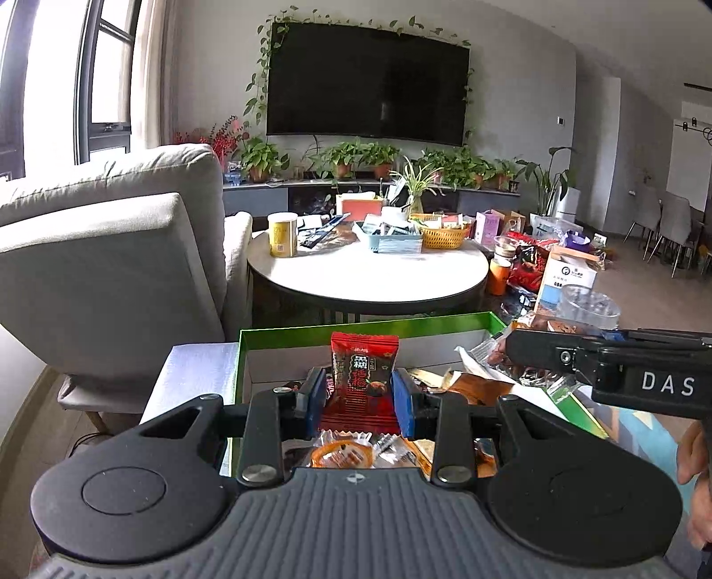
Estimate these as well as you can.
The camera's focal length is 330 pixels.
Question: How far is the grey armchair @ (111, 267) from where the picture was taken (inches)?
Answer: Approx. 15.7 in.

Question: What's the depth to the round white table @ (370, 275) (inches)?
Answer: Approx. 32.9 in.

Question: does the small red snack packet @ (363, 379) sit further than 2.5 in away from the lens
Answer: Yes.

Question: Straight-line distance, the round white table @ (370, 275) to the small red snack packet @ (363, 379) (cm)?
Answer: Approx. 70.2 cm.

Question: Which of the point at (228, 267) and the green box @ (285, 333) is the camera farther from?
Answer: The point at (228, 267).

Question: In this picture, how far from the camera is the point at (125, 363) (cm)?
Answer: Approx. 61.9 cm.

